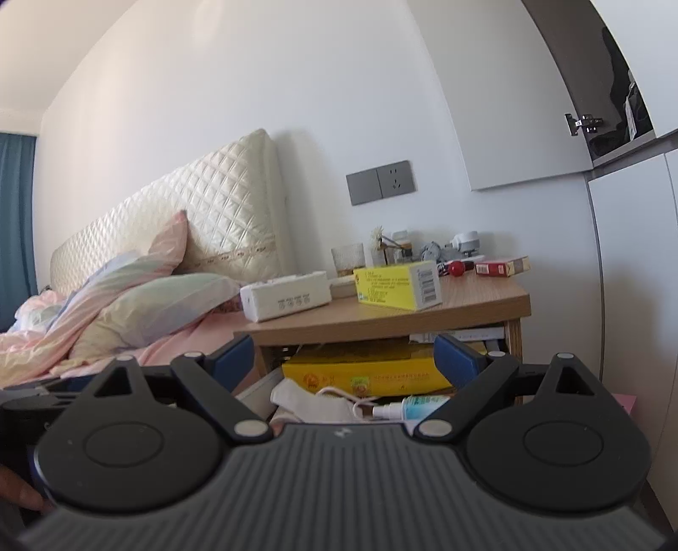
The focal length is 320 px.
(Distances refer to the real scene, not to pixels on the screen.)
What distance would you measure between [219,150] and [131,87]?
945 mm

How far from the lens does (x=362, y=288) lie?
470 millimetres

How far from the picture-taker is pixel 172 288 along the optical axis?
1.838 ft

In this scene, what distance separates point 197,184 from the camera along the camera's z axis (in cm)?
85.2

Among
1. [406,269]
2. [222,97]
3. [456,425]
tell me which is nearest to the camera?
[456,425]

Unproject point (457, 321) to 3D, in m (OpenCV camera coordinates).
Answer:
(0.126, 0.065, 0.330)

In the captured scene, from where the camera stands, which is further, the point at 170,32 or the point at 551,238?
the point at 170,32

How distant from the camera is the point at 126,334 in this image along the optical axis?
45.9 centimetres

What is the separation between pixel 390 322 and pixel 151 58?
64.10 inches

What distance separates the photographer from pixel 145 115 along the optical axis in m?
1.093

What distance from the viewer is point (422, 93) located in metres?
0.743

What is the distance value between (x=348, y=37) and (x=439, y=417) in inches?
40.29

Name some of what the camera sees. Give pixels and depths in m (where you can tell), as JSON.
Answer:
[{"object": "glass", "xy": [347, 259]}, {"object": "small spray bottle", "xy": [406, 408], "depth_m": 0.331}, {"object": "red pack", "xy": [501, 267], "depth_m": 0.431}]

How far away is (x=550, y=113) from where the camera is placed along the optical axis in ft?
2.005

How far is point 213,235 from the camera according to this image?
82.6cm

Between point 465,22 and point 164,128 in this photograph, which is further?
point 164,128

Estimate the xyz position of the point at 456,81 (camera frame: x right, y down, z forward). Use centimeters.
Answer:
(29.3, -47.2, 68.7)

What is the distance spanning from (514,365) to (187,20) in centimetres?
164.1
